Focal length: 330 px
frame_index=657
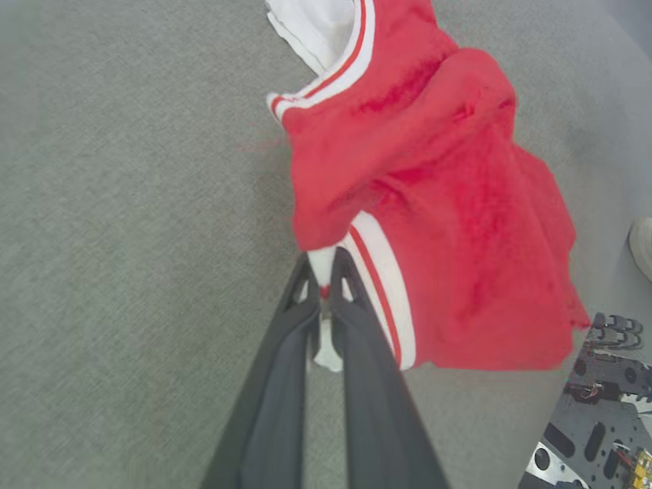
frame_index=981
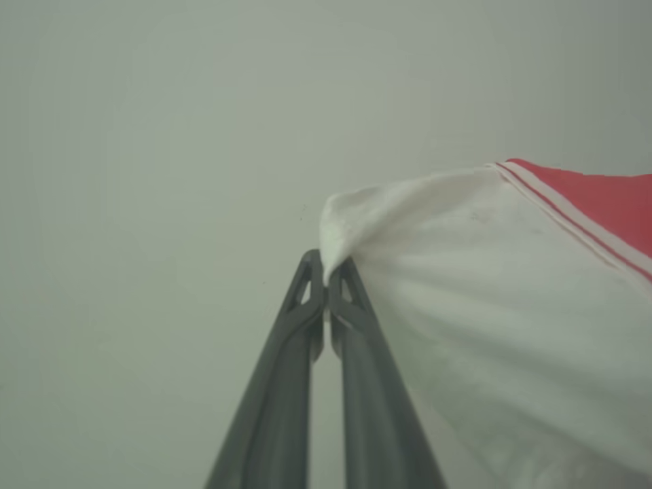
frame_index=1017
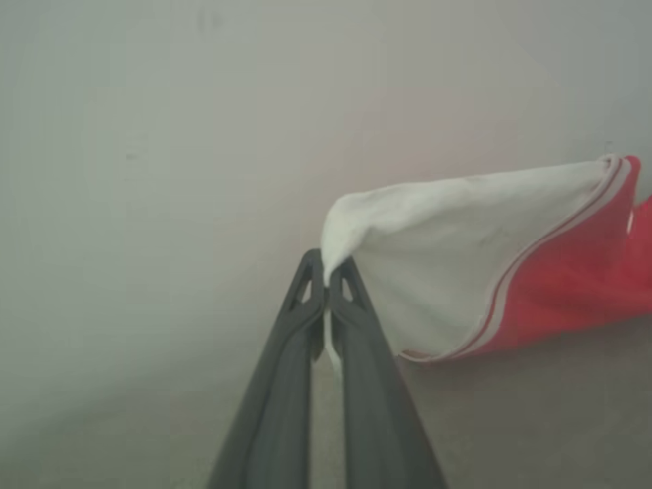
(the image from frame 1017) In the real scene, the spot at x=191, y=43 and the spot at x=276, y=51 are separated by 71 millimeters, point to point.
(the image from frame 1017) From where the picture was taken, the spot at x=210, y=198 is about 337 millimeters away.
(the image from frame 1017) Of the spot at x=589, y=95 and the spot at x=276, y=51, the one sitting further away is the spot at x=589, y=95.
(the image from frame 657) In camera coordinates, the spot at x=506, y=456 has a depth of 219 millimeters.
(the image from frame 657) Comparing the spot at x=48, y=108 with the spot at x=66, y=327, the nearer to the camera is the spot at x=66, y=327.
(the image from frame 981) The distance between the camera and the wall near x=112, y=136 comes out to 430 millimeters.
